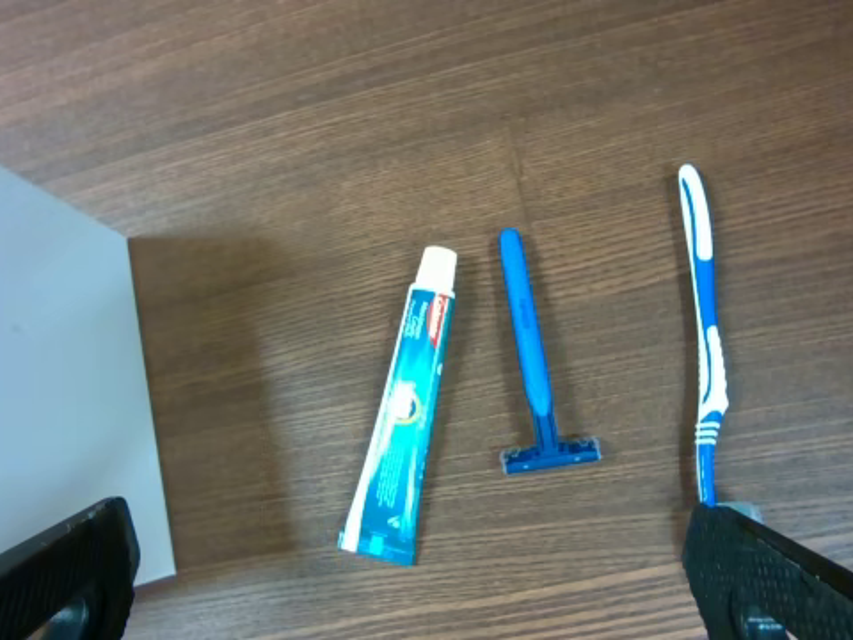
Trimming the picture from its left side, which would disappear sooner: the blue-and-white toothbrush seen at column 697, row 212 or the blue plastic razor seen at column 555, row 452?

the blue plastic razor

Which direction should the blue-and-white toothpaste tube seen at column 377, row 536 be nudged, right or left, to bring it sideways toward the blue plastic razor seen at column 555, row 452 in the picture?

right

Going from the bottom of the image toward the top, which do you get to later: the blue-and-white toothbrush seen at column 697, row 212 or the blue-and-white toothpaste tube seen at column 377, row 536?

the blue-and-white toothbrush

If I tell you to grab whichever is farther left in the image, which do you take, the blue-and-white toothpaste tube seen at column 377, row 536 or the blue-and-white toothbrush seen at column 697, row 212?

the blue-and-white toothpaste tube

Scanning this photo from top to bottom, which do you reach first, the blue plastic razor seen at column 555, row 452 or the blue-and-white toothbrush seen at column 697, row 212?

the blue-and-white toothbrush

